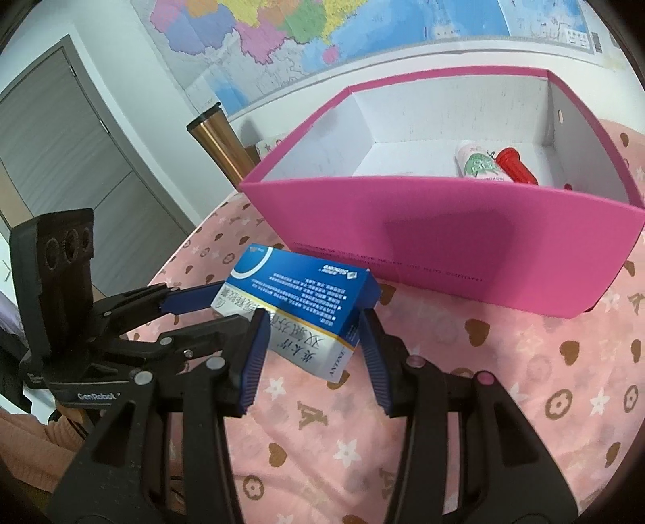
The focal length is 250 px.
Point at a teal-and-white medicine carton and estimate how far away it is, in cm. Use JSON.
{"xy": [314, 299], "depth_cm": 12.9}
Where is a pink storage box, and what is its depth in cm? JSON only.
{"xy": [363, 186], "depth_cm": 13.1}
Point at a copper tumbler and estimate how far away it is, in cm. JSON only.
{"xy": [211, 129], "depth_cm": 41.5}
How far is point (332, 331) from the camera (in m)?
0.11
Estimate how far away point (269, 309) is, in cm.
14.1
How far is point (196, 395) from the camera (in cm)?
6.0
